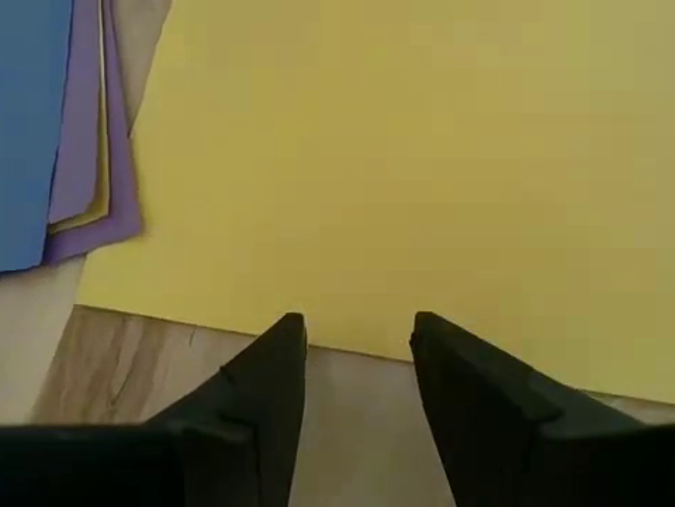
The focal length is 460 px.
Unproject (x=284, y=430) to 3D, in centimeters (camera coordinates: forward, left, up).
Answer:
(7.5, 0.9, -2.9)

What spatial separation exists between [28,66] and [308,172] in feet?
0.377

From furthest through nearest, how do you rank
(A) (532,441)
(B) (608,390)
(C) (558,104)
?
1. (C) (558,104)
2. (B) (608,390)
3. (A) (532,441)

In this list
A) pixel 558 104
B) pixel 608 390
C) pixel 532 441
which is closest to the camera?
pixel 532 441

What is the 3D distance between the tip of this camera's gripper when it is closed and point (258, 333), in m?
0.033

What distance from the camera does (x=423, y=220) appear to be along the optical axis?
134mm

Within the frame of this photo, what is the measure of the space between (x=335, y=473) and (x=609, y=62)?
5.90 inches

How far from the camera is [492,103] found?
0.146m

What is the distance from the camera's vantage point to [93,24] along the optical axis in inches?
6.61

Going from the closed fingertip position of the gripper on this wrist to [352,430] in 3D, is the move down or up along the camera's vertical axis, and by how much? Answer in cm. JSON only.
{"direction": "down", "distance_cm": 2.5}

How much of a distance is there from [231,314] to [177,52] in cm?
9.8

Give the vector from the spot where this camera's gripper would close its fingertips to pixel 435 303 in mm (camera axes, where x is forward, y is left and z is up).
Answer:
(16, -20, 6)

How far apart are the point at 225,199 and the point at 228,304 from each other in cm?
3.3

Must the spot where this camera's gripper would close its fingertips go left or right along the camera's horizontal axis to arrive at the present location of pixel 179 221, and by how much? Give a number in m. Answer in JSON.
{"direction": "left", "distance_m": 0.055}

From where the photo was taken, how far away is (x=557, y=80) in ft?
0.483

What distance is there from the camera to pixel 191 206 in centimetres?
13.9

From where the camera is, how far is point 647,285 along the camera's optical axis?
0.406ft

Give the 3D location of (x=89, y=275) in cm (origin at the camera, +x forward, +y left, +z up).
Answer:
(13.4, 7.5, -0.7)

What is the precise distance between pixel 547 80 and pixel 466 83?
0.026 metres

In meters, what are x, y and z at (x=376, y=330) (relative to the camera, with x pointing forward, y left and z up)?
(0.124, -0.010, -0.021)

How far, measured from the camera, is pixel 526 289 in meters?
0.125

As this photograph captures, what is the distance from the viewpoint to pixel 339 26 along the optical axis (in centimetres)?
16.0

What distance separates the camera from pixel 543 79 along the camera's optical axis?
0.148 meters

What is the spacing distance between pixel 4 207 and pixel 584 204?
0.177 meters

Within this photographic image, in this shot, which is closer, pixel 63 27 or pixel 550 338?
pixel 550 338

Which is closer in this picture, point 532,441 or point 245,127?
point 532,441
